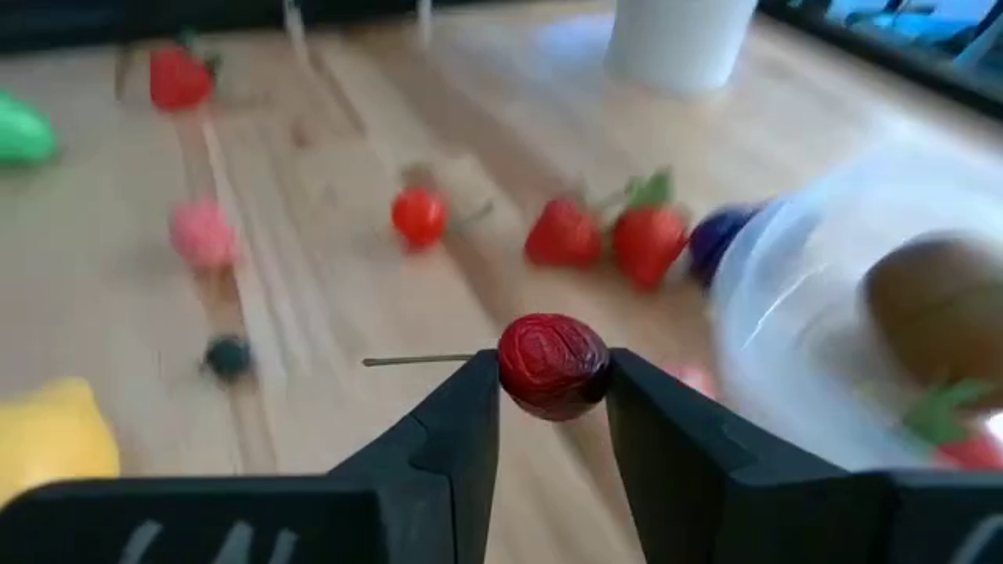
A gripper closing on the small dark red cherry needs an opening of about 2.1cm.
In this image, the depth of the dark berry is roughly 17.8cm.
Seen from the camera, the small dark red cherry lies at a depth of 9.7cm.
